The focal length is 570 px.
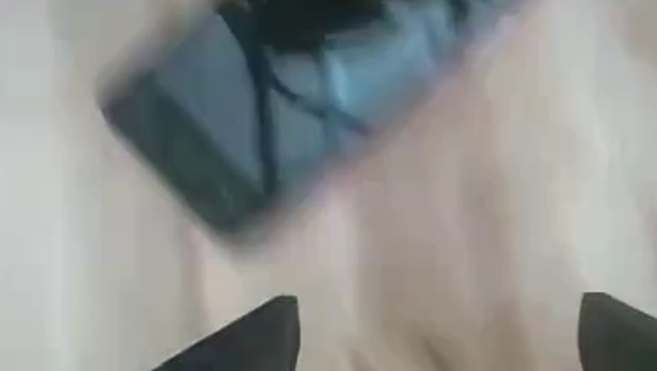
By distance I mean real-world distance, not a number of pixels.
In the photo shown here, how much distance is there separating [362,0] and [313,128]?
0.048m

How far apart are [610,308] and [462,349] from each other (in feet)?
0.302

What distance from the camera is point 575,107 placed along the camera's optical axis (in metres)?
0.190

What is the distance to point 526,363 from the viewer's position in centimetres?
17.5

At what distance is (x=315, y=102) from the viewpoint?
0.193 meters

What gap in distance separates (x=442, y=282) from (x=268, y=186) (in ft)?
0.215

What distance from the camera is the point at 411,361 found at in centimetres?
17.7

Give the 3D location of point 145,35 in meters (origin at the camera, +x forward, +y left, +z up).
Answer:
(0.204, 0.062, 0.051)

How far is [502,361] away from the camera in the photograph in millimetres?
176

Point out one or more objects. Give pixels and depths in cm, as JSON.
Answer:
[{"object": "phone", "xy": [329, 58], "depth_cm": 19.5}]

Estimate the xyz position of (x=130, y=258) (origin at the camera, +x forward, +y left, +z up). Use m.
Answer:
(0.189, 0.064, -0.024)

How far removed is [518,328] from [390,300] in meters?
0.043

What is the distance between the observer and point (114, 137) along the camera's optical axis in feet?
0.648

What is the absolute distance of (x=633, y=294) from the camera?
0.580 ft

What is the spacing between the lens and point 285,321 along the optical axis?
9.4cm
